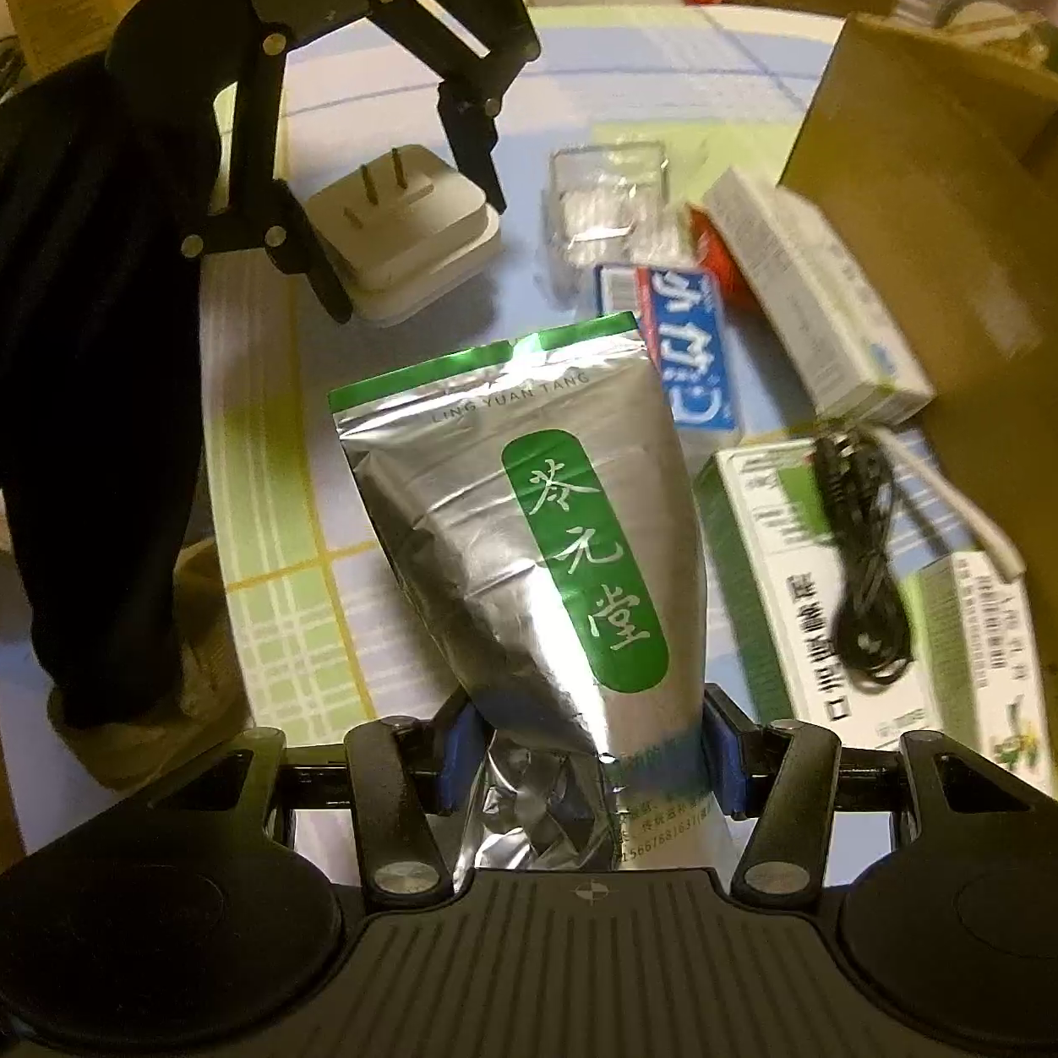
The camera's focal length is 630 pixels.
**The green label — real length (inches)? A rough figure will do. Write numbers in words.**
two inches

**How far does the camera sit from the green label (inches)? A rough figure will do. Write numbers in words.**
four inches

